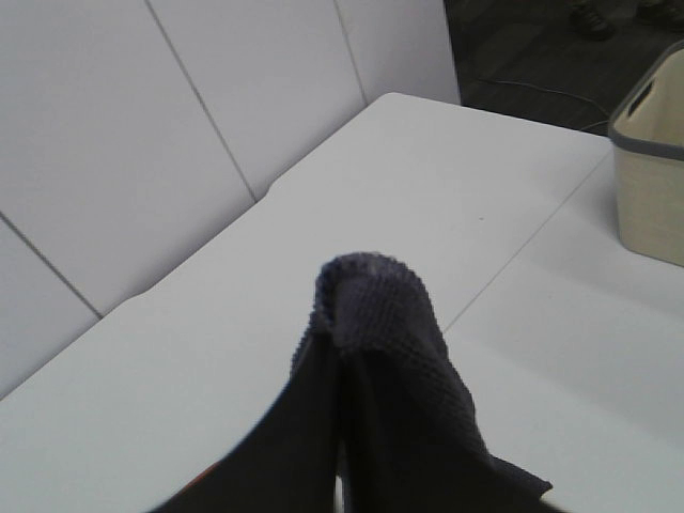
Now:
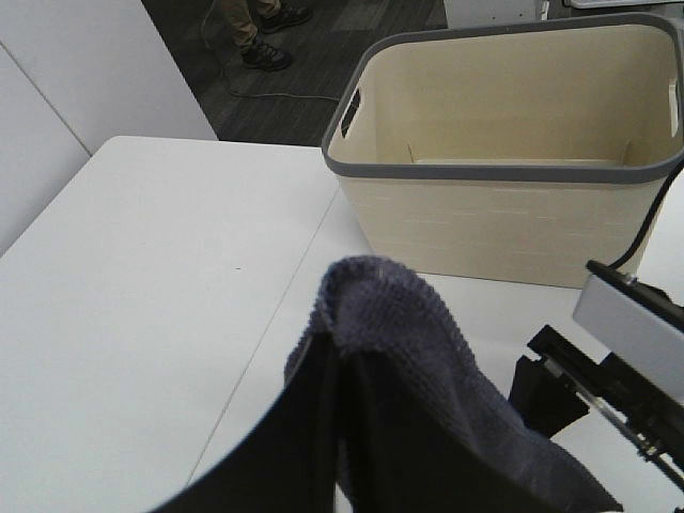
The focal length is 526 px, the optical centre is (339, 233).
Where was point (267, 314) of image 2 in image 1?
[504, 260]
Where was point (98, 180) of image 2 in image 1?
[373, 125]
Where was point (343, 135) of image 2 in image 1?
[629, 116]
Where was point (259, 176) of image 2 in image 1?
[515, 147]
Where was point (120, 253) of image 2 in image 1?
[383, 185]
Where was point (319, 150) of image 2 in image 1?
[578, 132]
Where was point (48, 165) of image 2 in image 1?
[337, 105]
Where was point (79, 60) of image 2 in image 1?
[380, 24]
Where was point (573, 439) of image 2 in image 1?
out of view
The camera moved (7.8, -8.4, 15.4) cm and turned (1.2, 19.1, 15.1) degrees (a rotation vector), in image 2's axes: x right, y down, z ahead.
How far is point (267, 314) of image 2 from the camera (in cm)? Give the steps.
Match in image 1: (504, 260)
Lens distortion: small
Corrected for the turn = (504, 260) rotated by (-1.2, -19.1, -15.1) degrees = (328, 250)
Disparity in y = 250 - 314 = -64 px
Pixels from centre = 250 - 233 = 17 px
Depth = (focal length × move down - pixels from centre × move ahead) / disparity = (526 × (-8.4) - 17 × 15.4) / (-64) = (-4418.4 - 261.8) / (-64) = -4680.2 / (-64) = 73.1 cm
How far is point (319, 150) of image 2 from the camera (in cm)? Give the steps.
Match in image 1: (578, 132)
Lens distortion: small
Corrected for the turn = (578, 132) rotated by (-1.2, -19.1, -15.1) degrees = (360, 119)
Disparity in x = 360 - 319 = 41 px
Pixels from centre = 360 - 339 = 21 px
Depth = (focal length × move right - pixels from centre × move ahead) / disparity = (526 × 7.8 - 21 × 15.4) / 41 = (4102.8 - 323.4) / 41 = 3779.4 / 41 = 92.2 cm
